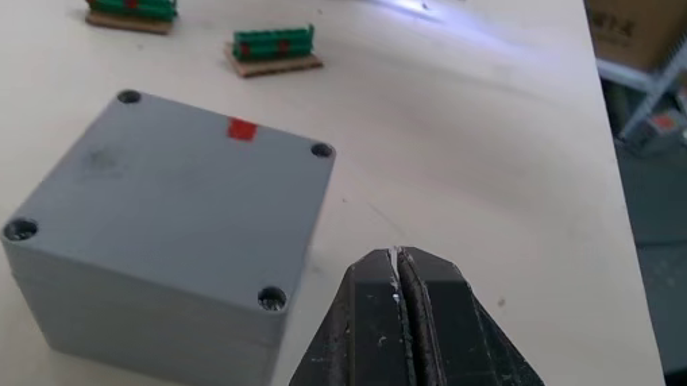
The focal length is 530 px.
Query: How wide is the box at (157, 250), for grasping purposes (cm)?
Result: Roughly 7.5 centimetres.
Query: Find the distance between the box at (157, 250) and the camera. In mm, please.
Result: Roughly 139 millimetres.
